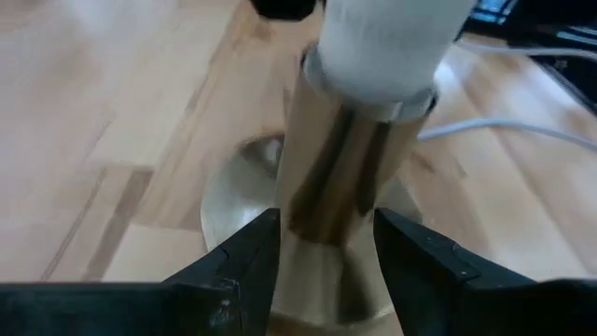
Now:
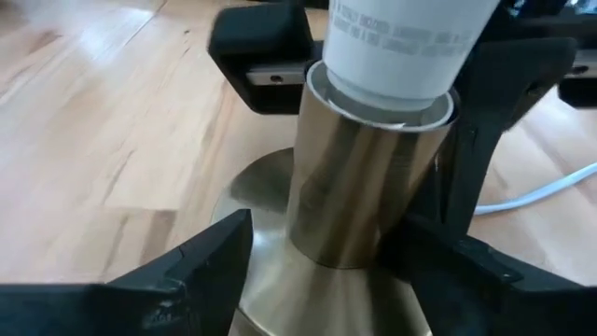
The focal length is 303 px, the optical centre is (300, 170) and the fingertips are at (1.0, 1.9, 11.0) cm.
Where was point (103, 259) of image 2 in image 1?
[79, 208]
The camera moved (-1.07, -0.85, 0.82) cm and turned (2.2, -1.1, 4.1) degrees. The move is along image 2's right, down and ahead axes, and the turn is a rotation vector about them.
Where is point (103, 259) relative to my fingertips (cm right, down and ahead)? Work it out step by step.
Match in image 1: (79, 208)
Lens distortion: small
Corrected for the turn = (79, 208) rotated by (-2.2, 1.1, -4.1) degrees = (90, 235)
Parallax in y = 235 - 259 = -24 px
Pixels from centre = 235 - 170 = 65 px
Depth = (focal length * move down - pixels from centre * move ahead) / parallax = (303 * (-0.85) - 65 * 0.82) / (-24) = (-257.55 - 53.3) / (-24) = -310.85 / (-24) = 13.0 cm
Right of the camera = (x - centre x) * depth / focal length = (103 - 300) * 13.0 / 303 = -8.5 cm
Down from the camera = (y - centre y) * depth / focal length = (259 - 170) * 13.0 / 303 = 3.8 cm
From the fingertips = (right, down, depth) - fingertips = (-8.5, 3.8, 13.0) - (1.0, 1.9, 11.0) = (-9.5, 1.9, 2.0) cm
Would the fingertips close on that exact spot? no
